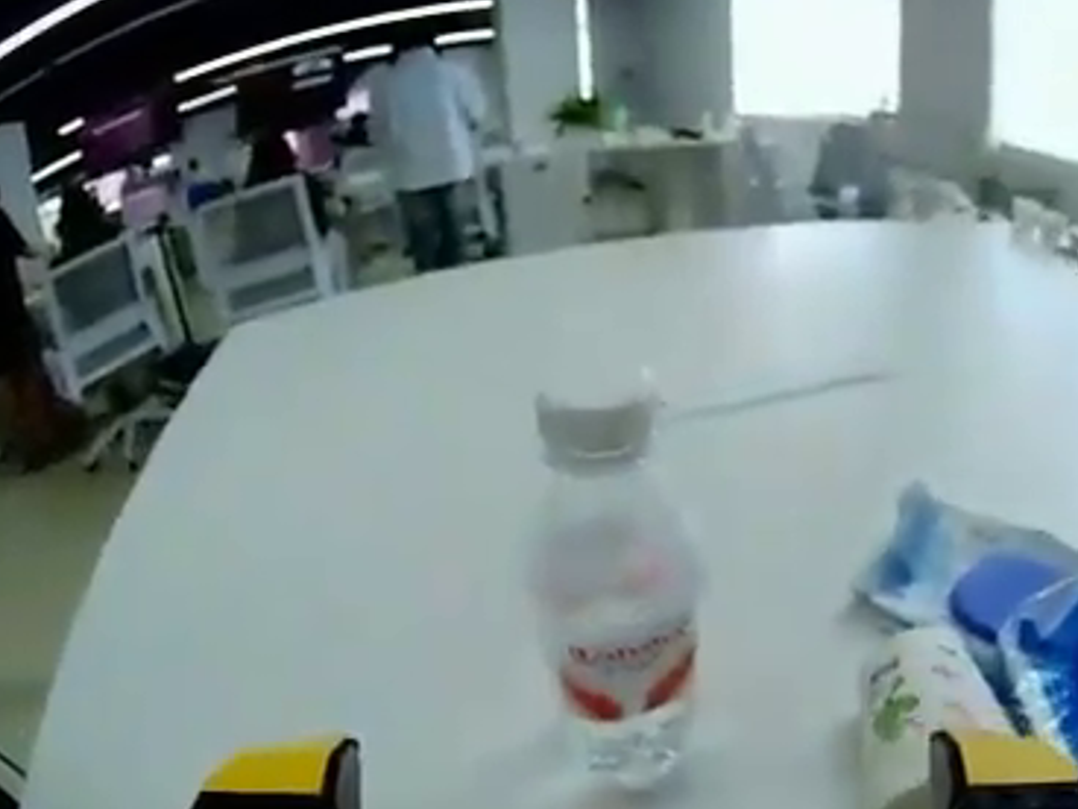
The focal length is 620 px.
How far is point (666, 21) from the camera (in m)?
4.150
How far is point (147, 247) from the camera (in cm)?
241.3
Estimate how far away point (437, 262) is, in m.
2.542
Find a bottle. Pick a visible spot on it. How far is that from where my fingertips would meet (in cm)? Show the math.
Where the fingertips would meet: pixel (610, 721), depth ≈ 12.4 cm
Bottle: pixel (610, 564), depth ≈ 17.0 cm
Forward = object depth - fingertip depth = 17.0 - 12.4 = 4.6 cm
Right of the fingertips ≈ -0.1 cm
Down from the fingertips ≈ -2.8 cm
Straight-line distance = √(forward² + right² + down²) = √(4.6² + (-0.1)² + (-2.8)²) = 5.4 cm
